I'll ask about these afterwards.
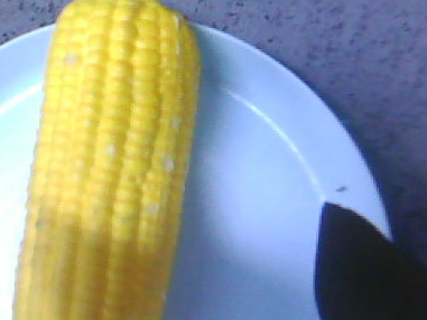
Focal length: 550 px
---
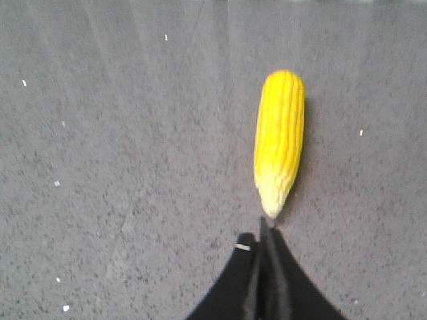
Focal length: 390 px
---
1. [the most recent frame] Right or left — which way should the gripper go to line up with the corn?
right
